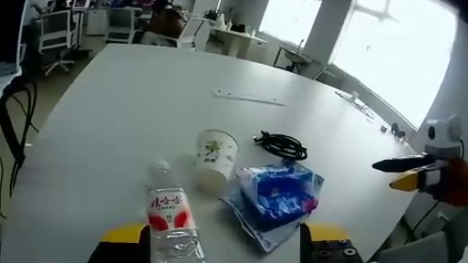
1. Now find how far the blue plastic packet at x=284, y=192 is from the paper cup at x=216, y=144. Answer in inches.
The Euclidean distance from the paper cup at x=216, y=144 to the blue plastic packet at x=284, y=192 measures 5.3 inches.
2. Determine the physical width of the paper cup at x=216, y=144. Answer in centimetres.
The span of the paper cup at x=216, y=144 from edge to edge is 5.8 centimetres.
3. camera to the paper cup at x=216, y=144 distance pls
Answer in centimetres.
The camera is separated from the paper cup at x=216, y=144 by 29.3 centimetres.
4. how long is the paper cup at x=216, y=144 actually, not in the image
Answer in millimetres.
Lengthwise, the paper cup at x=216, y=144 comes in at around 100 millimetres.
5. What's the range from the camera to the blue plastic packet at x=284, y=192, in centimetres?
The distance between the lens and the blue plastic packet at x=284, y=192 is 30.2 centimetres.
